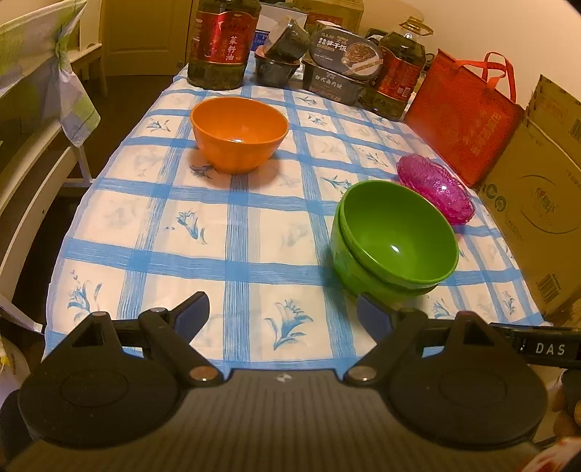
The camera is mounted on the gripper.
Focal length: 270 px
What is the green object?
It is an empty green bowl, tilted on the table.
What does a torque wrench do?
It tightens bolts or nuts to a set amount of turning force.
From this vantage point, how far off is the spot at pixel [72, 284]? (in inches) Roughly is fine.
It's about 9 inches away.
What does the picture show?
A gripper's dark jaws reach over a table with a patterned cloth, where bowls, jars and other containers sit near a bag and cardboard boxes.
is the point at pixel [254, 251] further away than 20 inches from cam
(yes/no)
No.
